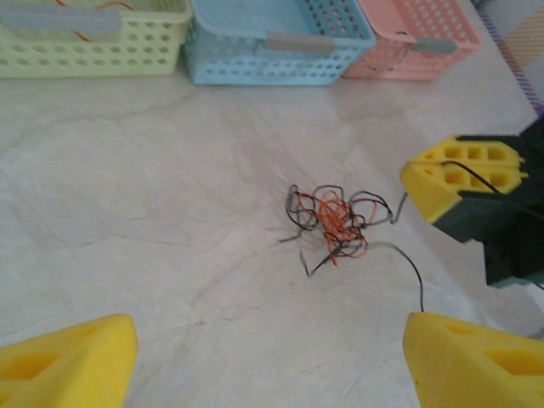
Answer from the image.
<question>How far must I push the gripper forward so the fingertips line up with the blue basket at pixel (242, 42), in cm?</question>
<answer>28.3 cm</answer>
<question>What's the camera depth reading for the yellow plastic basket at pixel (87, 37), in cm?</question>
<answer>27.7 cm</answer>
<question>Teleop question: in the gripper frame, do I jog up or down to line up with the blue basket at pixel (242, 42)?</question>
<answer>up</answer>
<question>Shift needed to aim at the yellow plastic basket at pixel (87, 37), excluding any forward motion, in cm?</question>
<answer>left 15.0 cm, up 7.7 cm</answer>
